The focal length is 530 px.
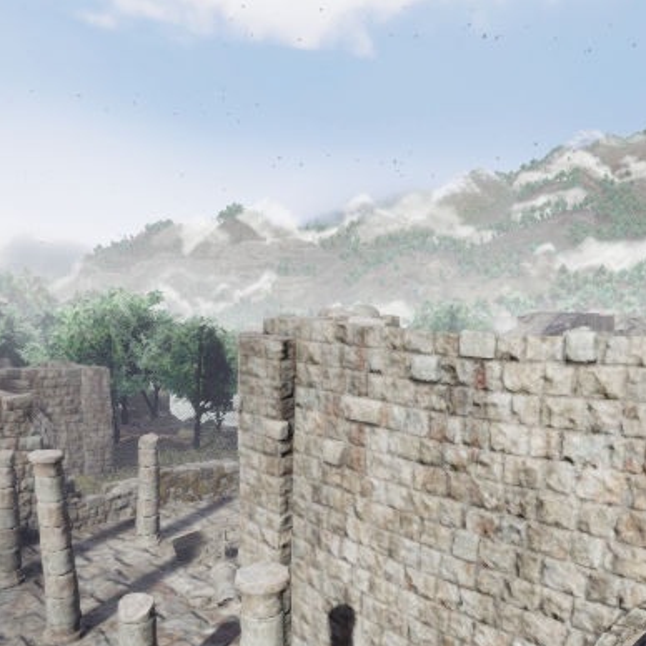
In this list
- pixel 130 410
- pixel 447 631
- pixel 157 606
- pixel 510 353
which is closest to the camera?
pixel 510 353

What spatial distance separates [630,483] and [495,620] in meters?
2.82

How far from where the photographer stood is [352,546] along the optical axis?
8707 millimetres

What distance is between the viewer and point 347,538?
28.8 ft

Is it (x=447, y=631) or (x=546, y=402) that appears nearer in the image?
(x=546, y=402)

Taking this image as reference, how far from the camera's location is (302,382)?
9676mm

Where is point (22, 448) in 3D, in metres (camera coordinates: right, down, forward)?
(-8.59, 3.78, 16.21)

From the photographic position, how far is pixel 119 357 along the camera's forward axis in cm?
3991

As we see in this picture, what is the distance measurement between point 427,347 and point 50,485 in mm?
8039

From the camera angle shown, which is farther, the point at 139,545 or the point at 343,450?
the point at 139,545

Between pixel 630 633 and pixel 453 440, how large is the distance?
3.22 meters

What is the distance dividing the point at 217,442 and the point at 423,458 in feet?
103

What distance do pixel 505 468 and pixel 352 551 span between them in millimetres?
3394

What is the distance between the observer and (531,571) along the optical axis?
6377mm

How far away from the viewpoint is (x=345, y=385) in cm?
894

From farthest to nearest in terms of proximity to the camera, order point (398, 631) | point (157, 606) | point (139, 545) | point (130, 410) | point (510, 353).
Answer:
point (130, 410) > point (139, 545) > point (157, 606) > point (398, 631) > point (510, 353)

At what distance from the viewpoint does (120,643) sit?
329 inches

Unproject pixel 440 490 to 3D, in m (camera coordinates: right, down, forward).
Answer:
(1.75, 2.50, 7.48)

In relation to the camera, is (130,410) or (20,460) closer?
(20,460)

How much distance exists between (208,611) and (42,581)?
4.69 metres

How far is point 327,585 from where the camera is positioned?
9153 mm

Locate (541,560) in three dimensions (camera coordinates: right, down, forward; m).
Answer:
(2.85, 3.09, 6.29)

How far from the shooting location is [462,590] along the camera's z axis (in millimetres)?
7126
